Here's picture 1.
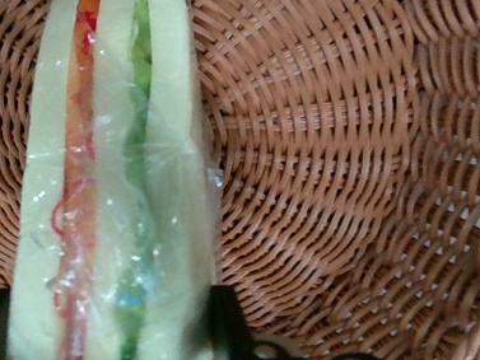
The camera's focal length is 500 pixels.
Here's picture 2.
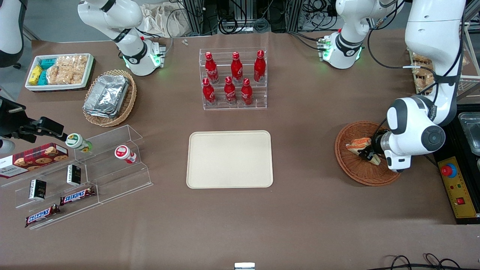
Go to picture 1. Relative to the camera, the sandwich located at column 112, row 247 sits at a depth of 0.134 m.
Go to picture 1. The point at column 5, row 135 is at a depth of 0.201 m.
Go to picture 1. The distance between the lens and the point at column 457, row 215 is 0.190 m.
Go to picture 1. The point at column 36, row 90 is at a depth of 0.139 m.
